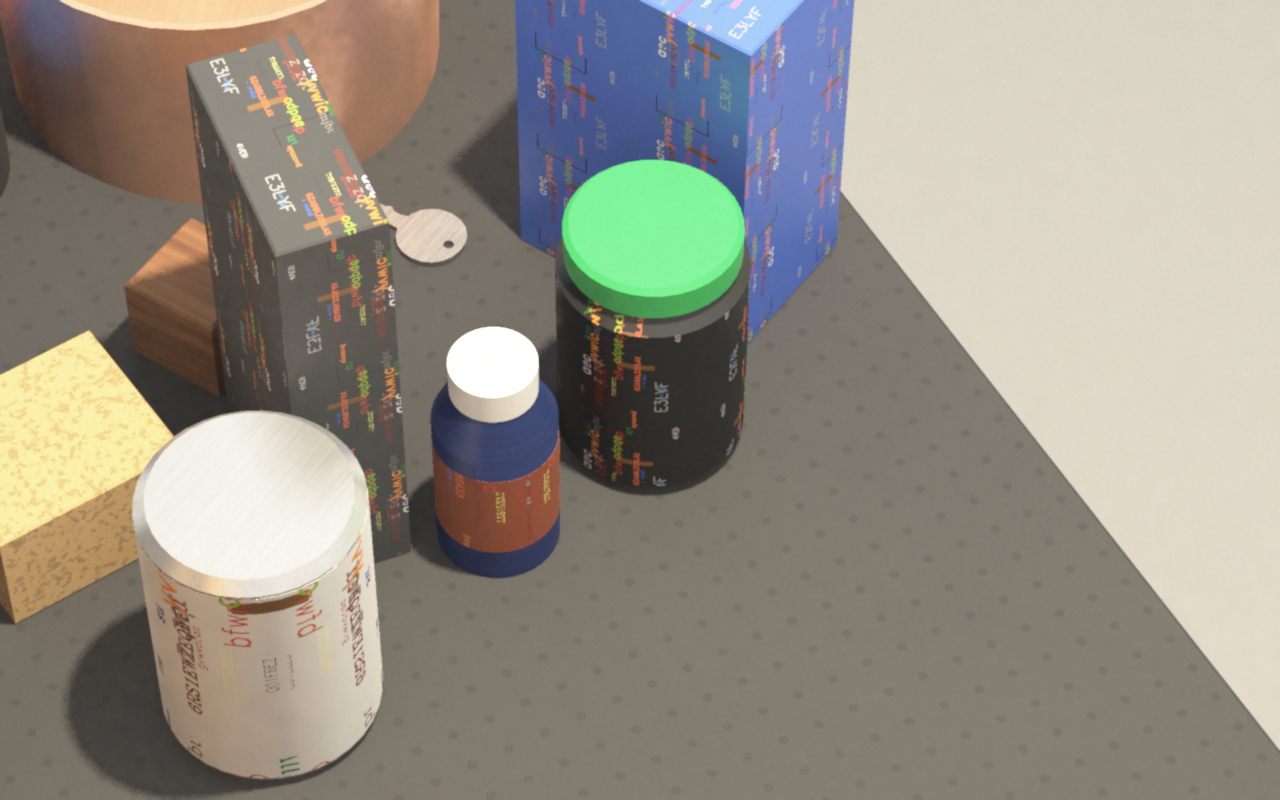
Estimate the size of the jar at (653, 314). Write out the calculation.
Real span: about 11.7 cm
Endpoints: (653, 160), (653, 485)
Apparent span = 485 - 160 = 325 px
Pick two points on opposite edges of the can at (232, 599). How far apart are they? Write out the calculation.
Real span: about 7.2 cm
Endpoints: (148, 613), (374, 577)
Apparent span = sqrt((374 - 148)^2 + (613 - 577)^2) = 229 px
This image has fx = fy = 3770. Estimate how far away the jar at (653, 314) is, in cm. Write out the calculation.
Distance = focal length * real span / apparent span = 3770 * 11.7 / 325 = 135.7 cm
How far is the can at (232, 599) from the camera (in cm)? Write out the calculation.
Distance = focal length * real span / apparent span = 3770 * 7.2 / 229 = 118.5 cm
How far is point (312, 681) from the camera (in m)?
1.21
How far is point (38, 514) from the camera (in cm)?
125.7
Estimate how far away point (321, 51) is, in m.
1.36
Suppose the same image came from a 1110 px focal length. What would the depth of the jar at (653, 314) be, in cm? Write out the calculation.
Distance = focal length * real span / apparent span = 1110 * 11.7 / 325 = 40.0 cm
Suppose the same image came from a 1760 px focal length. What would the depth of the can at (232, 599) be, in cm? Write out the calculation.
Distance = focal length * real span / apparent span = 1760 * 7.2 / 229 = 55.3 cm
